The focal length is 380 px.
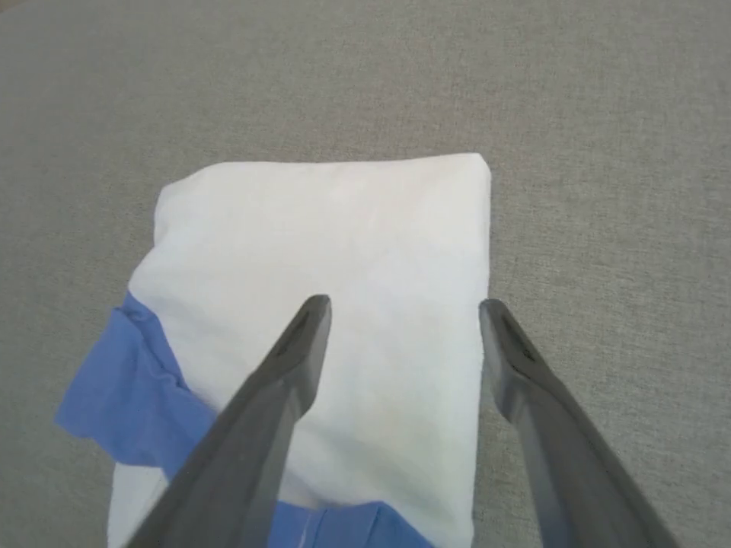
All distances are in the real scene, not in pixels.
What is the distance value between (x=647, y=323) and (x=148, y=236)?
0.27 metres

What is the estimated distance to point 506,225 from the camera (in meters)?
0.18

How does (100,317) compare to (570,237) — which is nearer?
(570,237)

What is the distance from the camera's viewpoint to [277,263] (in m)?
0.19

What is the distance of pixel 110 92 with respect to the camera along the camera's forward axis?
0.30 meters

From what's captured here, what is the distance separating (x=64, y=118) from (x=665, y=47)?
1.383 feet

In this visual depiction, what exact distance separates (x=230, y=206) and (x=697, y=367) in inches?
9.05

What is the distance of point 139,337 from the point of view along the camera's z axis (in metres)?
0.18

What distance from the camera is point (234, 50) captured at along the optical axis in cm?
27.4

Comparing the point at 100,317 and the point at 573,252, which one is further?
the point at 100,317

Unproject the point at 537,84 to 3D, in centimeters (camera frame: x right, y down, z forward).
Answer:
(9.6, -10.6, 20.1)

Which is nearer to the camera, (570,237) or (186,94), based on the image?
(570,237)

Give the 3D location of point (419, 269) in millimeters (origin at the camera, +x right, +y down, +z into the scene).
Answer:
(25, -2, 167)

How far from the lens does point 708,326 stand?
0.14 meters

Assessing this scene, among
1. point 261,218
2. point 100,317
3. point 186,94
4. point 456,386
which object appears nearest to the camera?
point 456,386

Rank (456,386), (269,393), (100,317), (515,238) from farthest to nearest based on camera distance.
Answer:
(100,317) > (515,238) > (456,386) > (269,393)

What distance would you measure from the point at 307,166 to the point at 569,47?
166 mm

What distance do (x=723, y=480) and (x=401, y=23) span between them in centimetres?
29.1

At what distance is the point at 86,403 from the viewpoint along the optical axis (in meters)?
0.17

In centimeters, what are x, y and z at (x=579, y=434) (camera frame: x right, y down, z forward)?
(3.8, 2.9, 6.3)

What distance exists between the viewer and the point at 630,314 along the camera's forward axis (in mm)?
151

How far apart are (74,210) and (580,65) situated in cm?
33.4

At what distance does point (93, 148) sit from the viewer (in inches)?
11.01
